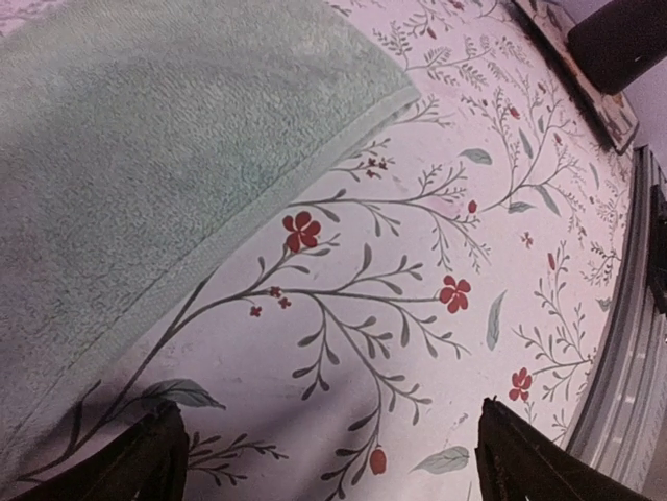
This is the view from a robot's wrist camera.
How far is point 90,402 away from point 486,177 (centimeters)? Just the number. 20.6
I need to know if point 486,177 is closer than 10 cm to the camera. No
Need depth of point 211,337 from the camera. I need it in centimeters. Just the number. 10.8
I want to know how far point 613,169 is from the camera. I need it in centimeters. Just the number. 28.0
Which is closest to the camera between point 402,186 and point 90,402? point 90,402
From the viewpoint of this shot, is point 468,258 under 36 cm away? Yes
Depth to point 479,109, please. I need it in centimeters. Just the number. 20.0
